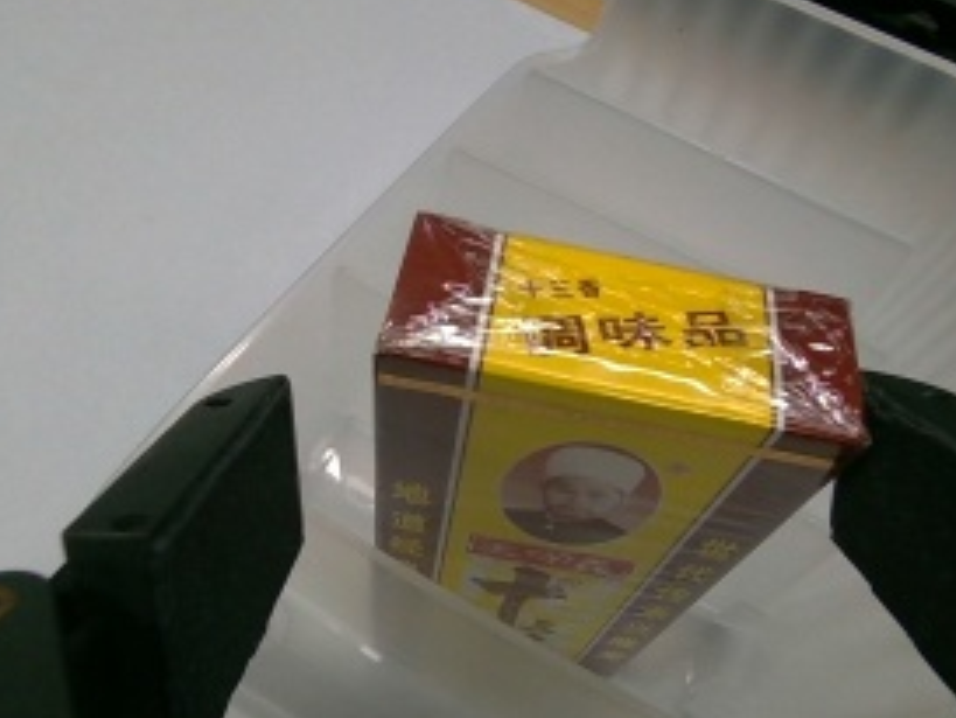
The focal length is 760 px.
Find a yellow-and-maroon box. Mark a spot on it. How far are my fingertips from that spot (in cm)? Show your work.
Where the fingertips would meet: pixel (563, 408), depth ~ 11.2 cm
Yellow-and-maroon box: pixel (621, 422), depth ~ 9.9 cm
Forward = object depth - fingertip depth = 9.9 - 11.2 = -1.3 cm
Right of the fingertips ~ 0.7 cm
Down from the fingertips ~ 0.1 cm
Distance = sqrt(forward**2 + right**2 + down**2) = sqrt((-1.3)**2 + 0.7**2 + 0.1**2) = 1.5 cm
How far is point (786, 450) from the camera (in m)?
0.084
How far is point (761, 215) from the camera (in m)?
0.227
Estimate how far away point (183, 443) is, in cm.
7.7
